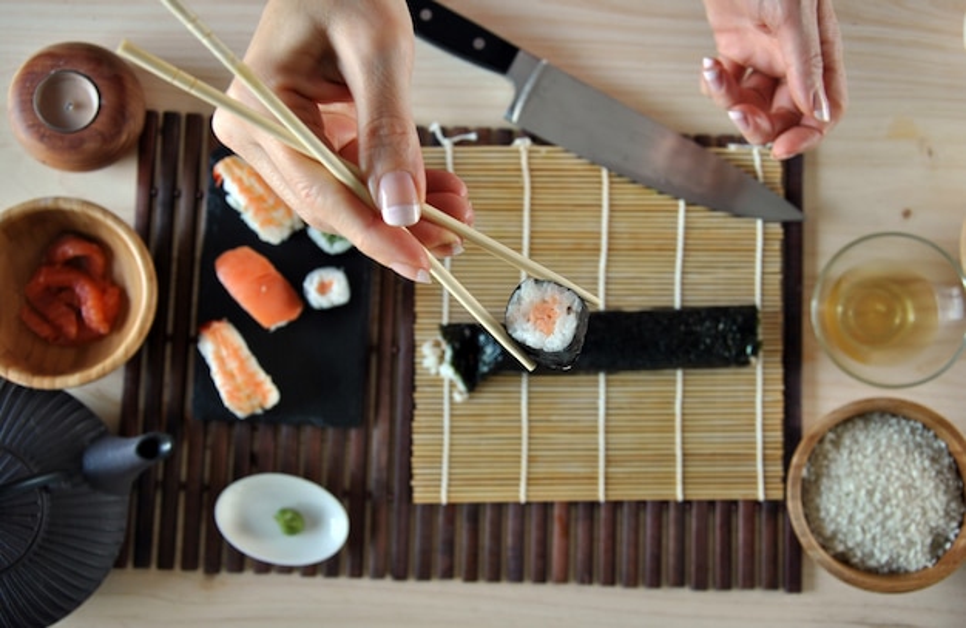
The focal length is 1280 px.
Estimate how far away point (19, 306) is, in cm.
74.9
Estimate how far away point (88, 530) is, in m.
0.730
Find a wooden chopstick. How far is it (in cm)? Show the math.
Position in the image: (293, 142)
Edges: (118, 50), (599, 304)
Span in the image = √((599 − 118)² + (304 − 50)²) = 544 px
Physical span ≈ 22.2 cm
Depth = focal length × physical span / span in the image = 1280 × 22.2 / 544 = 52.2 cm
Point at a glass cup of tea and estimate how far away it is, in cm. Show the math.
Position in the image: (891, 309)
Edges: (820, 275), (963, 344)
Span in the image = √((963 − 820)² + (344 − 275)²) = 159 px
Physical span ≈ 9.6 cm
Depth = focal length × physical span / span in the image = 1280 × 9.6 / 159 = 77.3 cm
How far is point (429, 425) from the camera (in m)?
0.779
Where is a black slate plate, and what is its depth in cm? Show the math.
Position in the image: (297, 346)
Edges: (210, 161), (343, 426)
Span in the image = √((343 − 210)² + (426 − 161)²) = 297 px
Physical span ≈ 17.9 cm
Depth = focal length × physical span / span in the image = 1280 × 17.9 / 297 = 77.1 cm
